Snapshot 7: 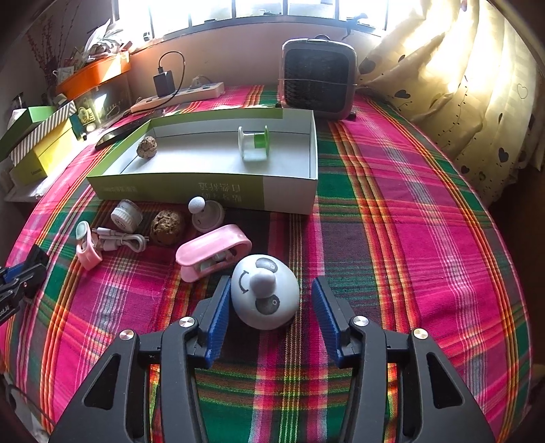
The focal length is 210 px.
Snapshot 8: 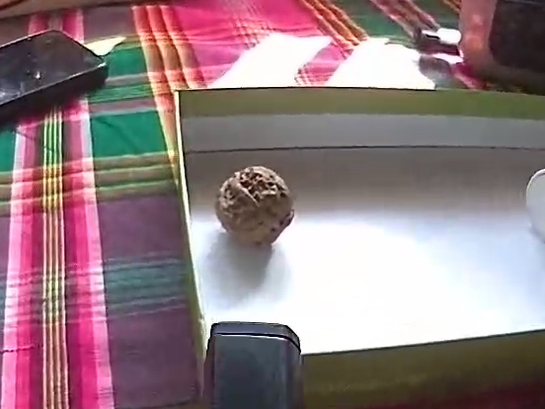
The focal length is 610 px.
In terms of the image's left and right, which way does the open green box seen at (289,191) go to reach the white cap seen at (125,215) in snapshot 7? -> left
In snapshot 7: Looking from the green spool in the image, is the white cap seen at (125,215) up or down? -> down
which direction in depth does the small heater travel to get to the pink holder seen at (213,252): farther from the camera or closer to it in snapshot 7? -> closer
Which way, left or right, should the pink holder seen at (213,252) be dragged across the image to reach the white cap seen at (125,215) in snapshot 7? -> left
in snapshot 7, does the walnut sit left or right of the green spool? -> left
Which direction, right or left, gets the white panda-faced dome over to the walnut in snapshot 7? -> left
